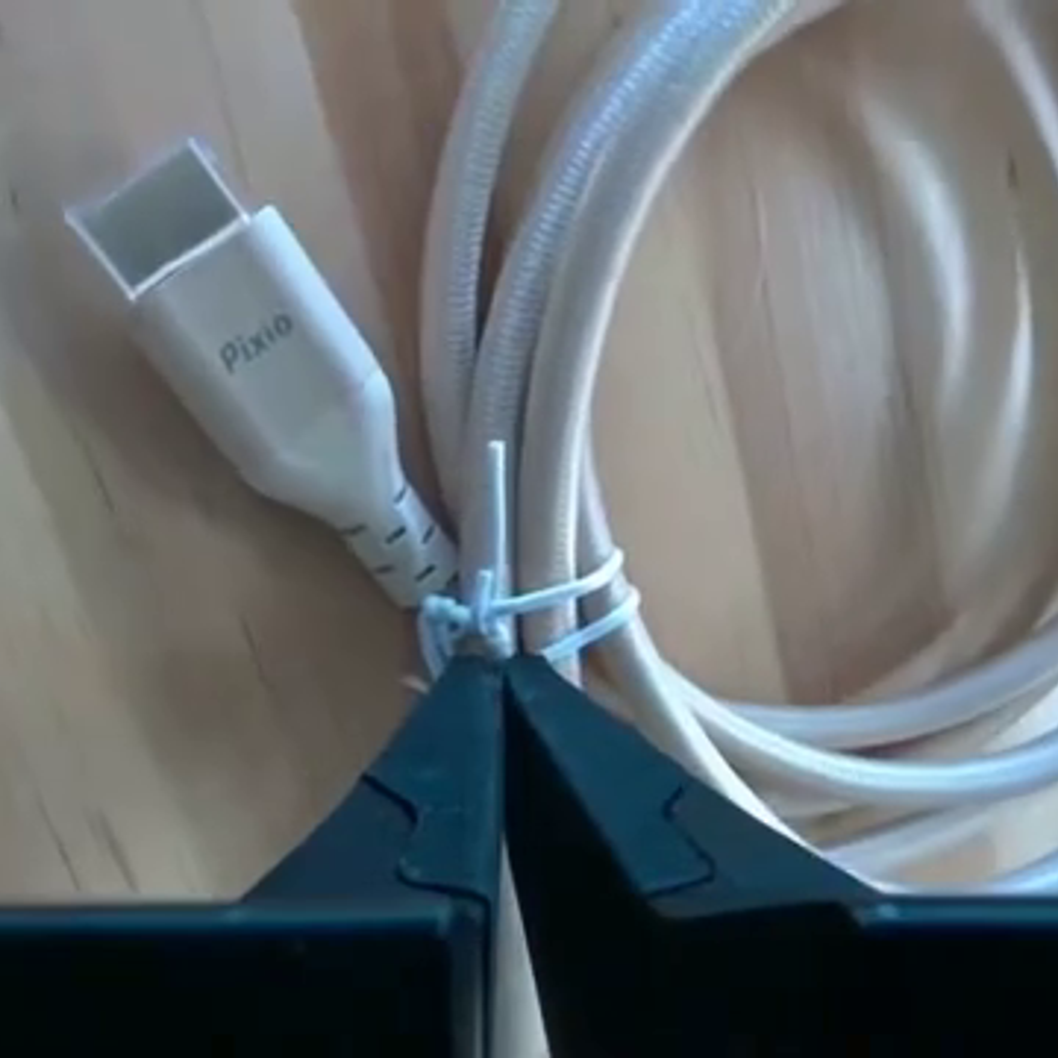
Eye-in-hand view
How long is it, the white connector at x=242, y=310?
About 5.6 centimeters.
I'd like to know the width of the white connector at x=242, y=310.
About 2.0 centimeters.
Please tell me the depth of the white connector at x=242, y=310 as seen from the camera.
About 9.8 centimeters.
